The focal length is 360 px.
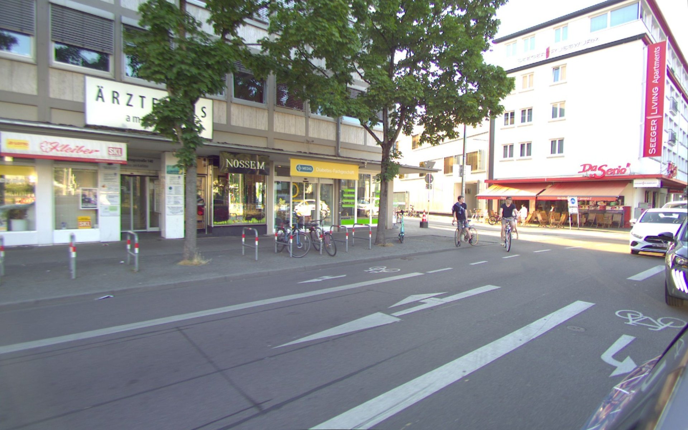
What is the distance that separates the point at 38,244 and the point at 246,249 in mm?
5809

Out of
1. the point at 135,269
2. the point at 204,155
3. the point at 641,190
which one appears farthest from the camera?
the point at 641,190

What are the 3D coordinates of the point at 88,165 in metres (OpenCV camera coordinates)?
(-7.65, -1.33, 10.87)

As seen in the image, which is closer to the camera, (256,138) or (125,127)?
(125,127)

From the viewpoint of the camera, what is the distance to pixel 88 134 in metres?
9.42

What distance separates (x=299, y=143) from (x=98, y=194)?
7.71 meters

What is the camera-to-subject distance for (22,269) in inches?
286

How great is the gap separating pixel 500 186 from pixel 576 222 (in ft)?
21.6

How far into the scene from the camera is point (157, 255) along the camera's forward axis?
9358 mm

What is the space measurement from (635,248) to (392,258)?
8.11 metres

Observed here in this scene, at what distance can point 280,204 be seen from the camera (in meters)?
18.3

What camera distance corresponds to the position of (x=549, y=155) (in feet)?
95.3

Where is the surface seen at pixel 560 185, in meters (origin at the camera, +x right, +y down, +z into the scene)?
(16.92, -1.87, 27.19)

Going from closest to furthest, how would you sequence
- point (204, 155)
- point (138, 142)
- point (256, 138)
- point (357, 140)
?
point (138, 142) → point (204, 155) → point (256, 138) → point (357, 140)

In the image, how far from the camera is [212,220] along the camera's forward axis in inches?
568

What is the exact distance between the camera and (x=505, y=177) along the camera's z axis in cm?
3183

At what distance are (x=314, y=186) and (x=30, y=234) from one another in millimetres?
10242

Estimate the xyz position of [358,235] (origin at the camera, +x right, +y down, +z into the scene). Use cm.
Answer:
(82, 102, 1505)

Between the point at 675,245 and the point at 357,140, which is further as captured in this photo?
the point at 357,140

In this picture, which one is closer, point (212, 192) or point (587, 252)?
point (587, 252)

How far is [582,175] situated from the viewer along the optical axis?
25.9m

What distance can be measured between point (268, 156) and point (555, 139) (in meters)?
26.1

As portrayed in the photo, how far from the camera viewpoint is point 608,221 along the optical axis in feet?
80.4
